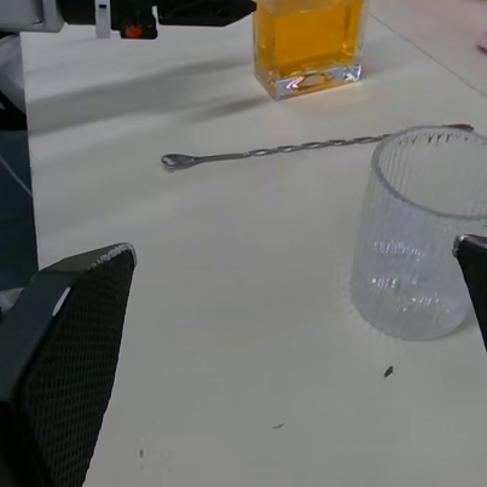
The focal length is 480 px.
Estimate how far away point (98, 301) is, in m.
0.079
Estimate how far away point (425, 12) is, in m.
0.552
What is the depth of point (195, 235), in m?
0.309
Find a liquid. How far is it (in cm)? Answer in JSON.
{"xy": [306, 30], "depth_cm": 39.1}
